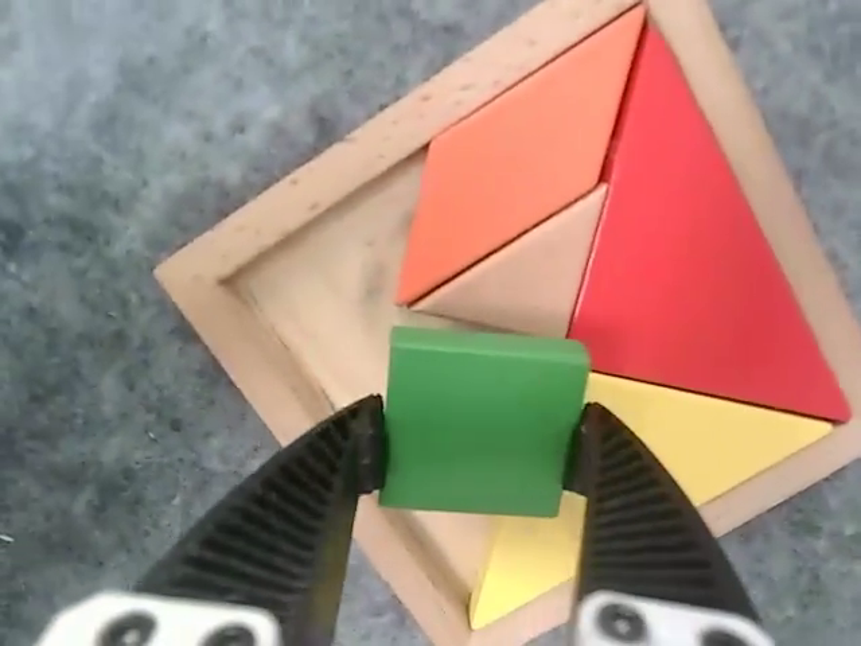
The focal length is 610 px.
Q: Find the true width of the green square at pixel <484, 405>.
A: About 3.6 centimetres
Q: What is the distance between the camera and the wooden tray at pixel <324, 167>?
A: About 12.4 centimetres
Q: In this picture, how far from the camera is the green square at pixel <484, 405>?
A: About 11.7 centimetres
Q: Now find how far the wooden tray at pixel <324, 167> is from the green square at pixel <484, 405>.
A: About 5.7 centimetres
